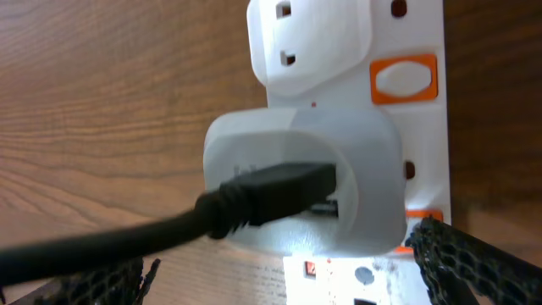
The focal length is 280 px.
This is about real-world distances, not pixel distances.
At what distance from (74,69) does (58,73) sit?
2.6cm

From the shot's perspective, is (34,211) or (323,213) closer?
(323,213)

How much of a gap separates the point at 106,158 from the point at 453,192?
0.778 ft

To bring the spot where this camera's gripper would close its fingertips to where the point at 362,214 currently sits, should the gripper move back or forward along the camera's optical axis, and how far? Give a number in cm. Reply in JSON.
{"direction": "back", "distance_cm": 2.2}

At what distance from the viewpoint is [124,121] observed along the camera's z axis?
0.206m

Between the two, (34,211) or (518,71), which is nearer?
(518,71)

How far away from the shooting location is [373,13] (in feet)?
0.296

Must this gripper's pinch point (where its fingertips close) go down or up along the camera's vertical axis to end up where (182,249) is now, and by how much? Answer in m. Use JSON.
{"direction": "down", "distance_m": 0.035}

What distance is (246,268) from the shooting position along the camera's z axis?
16.7 cm

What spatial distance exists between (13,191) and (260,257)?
1.138 ft

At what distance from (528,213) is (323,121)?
0.088m

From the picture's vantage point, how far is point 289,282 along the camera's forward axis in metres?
0.124

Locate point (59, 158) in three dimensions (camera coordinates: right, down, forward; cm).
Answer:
(-20.1, 0.7, 26.2)

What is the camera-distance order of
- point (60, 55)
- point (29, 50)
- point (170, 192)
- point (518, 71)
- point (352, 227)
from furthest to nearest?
point (29, 50) → point (60, 55) → point (170, 192) → point (518, 71) → point (352, 227)

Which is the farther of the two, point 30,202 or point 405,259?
point 30,202

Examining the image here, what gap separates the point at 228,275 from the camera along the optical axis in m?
0.175

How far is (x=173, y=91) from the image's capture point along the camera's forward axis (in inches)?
6.96

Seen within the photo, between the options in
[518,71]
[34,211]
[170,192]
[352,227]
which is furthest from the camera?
[34,211]

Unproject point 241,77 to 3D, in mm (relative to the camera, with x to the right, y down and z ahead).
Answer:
(-15, -40, 151)

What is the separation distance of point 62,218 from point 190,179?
19.1 centimetres

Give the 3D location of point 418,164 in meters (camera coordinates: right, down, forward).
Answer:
(0.052, 0.005, 0.094)

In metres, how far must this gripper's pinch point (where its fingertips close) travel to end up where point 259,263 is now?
0.074

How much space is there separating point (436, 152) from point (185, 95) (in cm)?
13.9

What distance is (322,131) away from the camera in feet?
0.244

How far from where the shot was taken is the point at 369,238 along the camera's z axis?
7.5cm

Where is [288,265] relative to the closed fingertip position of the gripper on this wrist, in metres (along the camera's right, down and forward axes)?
(0.009, 0.017, 0.028)

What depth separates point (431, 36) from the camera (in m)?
0.090
